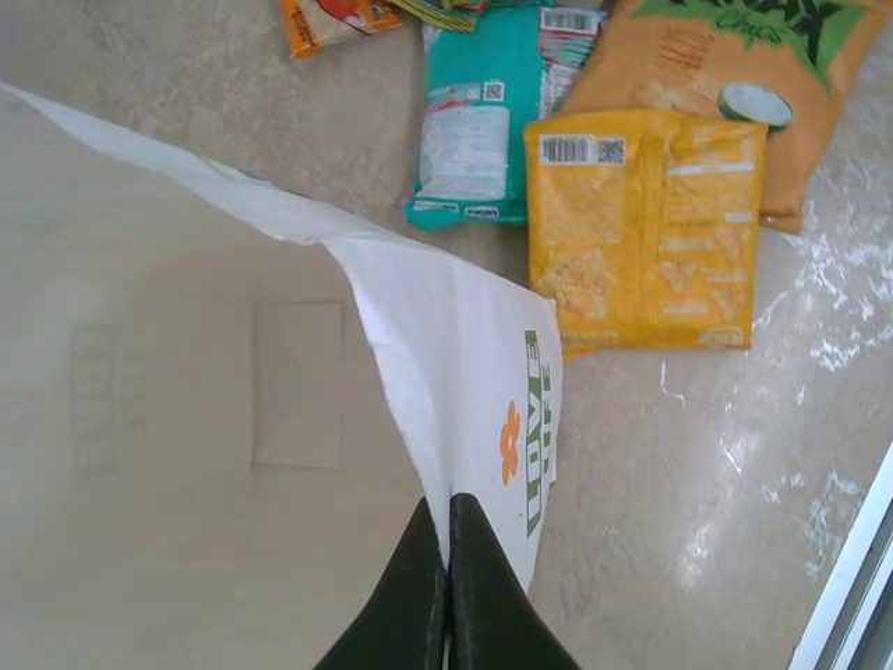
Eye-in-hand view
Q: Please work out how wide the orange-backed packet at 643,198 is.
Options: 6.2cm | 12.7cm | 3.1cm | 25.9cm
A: 12.7cm
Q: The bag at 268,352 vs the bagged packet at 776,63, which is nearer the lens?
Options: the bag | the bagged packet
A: the bagged packet
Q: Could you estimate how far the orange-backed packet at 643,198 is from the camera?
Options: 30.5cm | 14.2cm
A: 30.5cm
